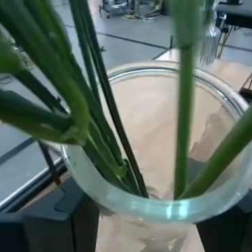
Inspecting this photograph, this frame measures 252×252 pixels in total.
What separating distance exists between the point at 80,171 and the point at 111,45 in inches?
133.05

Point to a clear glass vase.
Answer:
(227, 105)

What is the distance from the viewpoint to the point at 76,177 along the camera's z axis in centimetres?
6.6

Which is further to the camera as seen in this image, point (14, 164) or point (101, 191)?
point (14, 164)

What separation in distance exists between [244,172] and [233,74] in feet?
1.451

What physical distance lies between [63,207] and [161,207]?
2.7cm

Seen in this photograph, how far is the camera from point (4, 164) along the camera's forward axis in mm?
1673

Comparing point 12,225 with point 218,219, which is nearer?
point 12,225

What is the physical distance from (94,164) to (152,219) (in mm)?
26

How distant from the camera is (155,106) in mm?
130

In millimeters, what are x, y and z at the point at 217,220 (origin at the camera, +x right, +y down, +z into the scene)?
(30, 31, 74)

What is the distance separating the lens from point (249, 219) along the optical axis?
5.8 centimetres

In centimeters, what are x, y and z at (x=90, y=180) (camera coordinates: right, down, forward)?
(-1.1, 1.6, 6.7)

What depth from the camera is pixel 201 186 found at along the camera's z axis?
0.236 feet

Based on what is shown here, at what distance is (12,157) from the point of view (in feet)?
5.692

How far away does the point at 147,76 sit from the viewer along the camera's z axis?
11.7cm

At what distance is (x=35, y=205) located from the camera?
0.202 ft

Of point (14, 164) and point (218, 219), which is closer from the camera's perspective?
point (218, 219)
